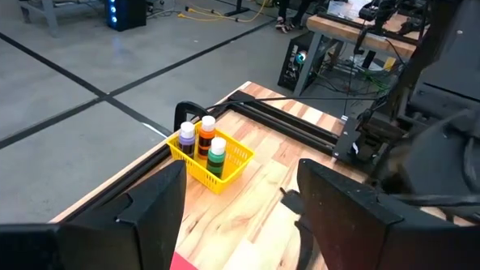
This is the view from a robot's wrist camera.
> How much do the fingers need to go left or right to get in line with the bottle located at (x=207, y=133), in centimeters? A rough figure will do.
Left by 4 cm
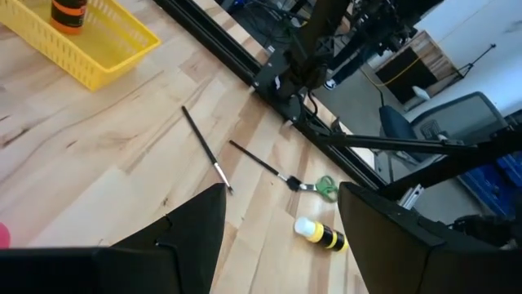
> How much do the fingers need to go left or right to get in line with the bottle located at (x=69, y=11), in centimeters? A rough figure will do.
Left by 25 cm
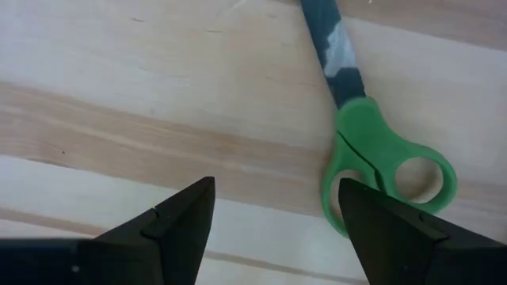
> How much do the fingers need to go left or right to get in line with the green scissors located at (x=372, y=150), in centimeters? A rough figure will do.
Right by 4 cm
